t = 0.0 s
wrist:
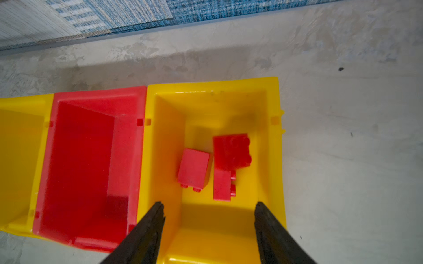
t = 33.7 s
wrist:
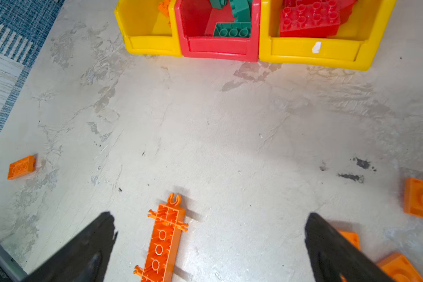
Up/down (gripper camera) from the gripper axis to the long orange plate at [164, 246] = Down.
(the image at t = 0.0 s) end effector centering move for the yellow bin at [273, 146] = Right 5.1 cm / up 2.6 cm.
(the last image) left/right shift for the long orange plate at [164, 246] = Left 5.5 cm.
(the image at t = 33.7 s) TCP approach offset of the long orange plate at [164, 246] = 8.9 cm.
